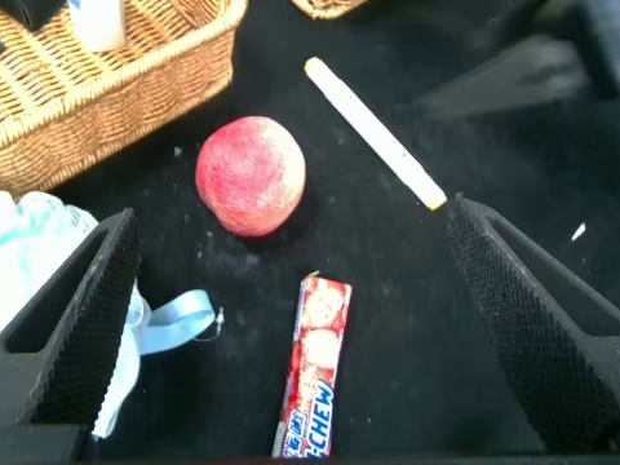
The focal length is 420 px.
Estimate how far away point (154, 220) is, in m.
0.28
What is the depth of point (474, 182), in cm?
33.1
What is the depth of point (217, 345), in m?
0.25
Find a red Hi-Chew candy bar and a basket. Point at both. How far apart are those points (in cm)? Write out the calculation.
Red Hi-Chew candy bar: at (302, 434), depth ≈ 22.6 cm
Basket: at (56, 105), depth ≈ 21.9 cm
Difference across the image ≈ 22.0 cm
Depth difference = 22.6 - 21.9 = 0.7 cm
Straight-line distance = √(difference across the image² + depth difference²) = √(22.0² + 0.7²) = 22.0 cm
